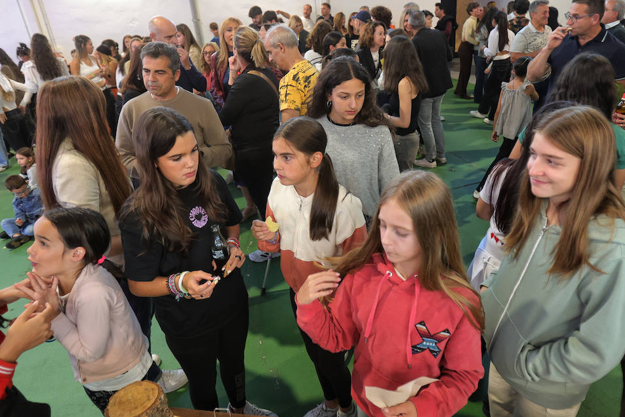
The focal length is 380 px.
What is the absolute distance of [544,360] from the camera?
1273mm

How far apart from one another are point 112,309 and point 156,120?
31.1 inches

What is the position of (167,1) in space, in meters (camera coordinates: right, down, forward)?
(-3.34, -4.84, 8.78)

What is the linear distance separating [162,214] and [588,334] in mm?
1554

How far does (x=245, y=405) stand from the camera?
2.23 m

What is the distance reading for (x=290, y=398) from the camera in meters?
2.42

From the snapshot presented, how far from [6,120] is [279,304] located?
16.9 feet

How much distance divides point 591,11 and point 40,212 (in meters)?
5.72

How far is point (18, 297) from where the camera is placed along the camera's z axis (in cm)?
164

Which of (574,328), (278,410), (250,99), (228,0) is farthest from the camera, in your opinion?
(228,0)

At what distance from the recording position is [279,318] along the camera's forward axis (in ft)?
9.92

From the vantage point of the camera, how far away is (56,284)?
160cm

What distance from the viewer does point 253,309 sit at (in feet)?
10.3

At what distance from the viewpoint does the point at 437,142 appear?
501 centimetres

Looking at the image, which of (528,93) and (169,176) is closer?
(169,176)

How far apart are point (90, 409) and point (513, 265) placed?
8.46 feet

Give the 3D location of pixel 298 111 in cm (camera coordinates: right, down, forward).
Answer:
(-9, -71, 271)

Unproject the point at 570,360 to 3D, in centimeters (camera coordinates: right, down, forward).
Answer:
(82, 48, 119)

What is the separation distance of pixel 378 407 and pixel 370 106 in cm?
146

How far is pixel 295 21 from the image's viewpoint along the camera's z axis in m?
6.89

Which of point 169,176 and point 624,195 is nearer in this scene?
point 169,176

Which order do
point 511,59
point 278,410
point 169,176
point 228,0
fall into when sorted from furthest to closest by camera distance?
point 228,0
point 511,59
point 278,410
point 169,176

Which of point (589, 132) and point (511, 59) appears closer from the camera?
point (589, 132)
